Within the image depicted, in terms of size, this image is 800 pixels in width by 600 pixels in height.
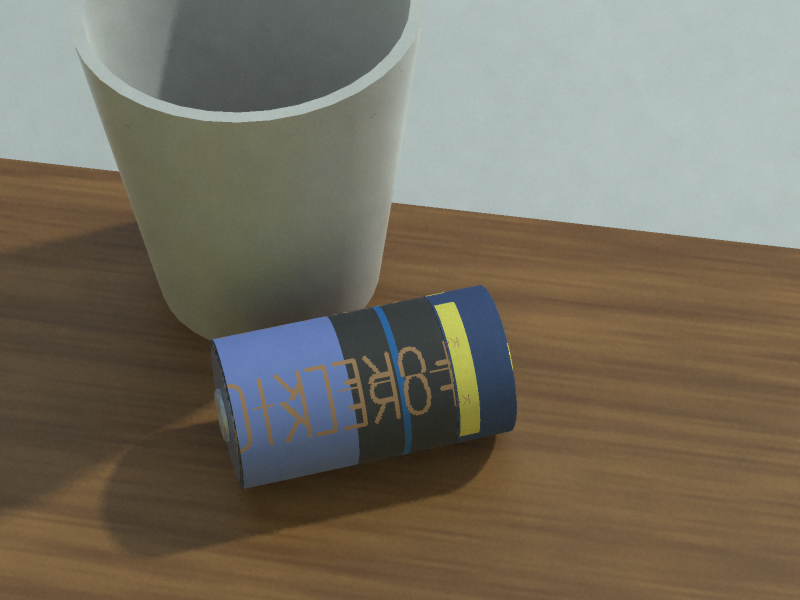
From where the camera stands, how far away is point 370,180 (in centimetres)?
47.0

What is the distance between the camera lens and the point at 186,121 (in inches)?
17.23

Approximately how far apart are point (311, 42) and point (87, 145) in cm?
7.9

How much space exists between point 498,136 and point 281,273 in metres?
0.097

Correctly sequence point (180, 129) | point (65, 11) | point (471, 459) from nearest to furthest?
point (180, 129)
point (471, 459)
point (65, 11)

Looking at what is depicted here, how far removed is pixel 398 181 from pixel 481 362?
9.4 cm

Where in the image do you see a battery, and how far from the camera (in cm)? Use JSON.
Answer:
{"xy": [363, 385], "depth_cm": 45.6}

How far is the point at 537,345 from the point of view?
50.2cm

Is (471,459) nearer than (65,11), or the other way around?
(471,459)

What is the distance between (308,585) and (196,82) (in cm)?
12.6

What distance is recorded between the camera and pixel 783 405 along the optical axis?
489 mm

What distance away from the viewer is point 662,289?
20.23 inches

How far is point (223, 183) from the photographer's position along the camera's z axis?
1.483 ft

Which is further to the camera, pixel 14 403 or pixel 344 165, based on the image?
pixel 14 403

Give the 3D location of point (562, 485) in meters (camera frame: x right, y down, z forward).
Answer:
(0.036, 0.041, 0.474)

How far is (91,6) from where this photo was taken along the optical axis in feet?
1.532

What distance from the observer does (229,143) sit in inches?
17.37

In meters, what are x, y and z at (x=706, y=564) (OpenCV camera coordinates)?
(0.065, 0.056, 0.459)
